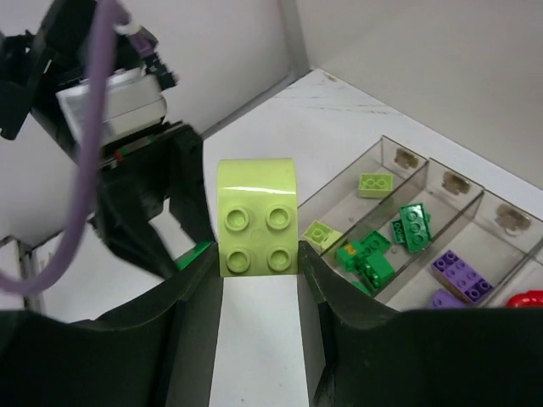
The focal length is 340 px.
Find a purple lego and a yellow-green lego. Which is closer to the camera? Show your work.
Purple lego: pixel (455, 275), depth ≈ 39.4 cm
Yellow-green lego: pixel (257, 194), depth ≈ 13.4 cm
Comparison: 13.4 < 39.4
Closer: yellow-green lego
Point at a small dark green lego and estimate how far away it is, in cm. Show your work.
Position in the image: (416, 225)
Edges: (404, 230), (428, 225)
Size in the image = √((428 − 404)² + (230 − 225)²) = 25 px
Physical size ≈ 3.3 cm
Distance = focal length × physical size / size in the image = 340 × 3.3 / 25 = 44.9 cm
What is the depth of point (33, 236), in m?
0.716
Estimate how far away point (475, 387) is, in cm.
2.9
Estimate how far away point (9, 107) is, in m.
0.230
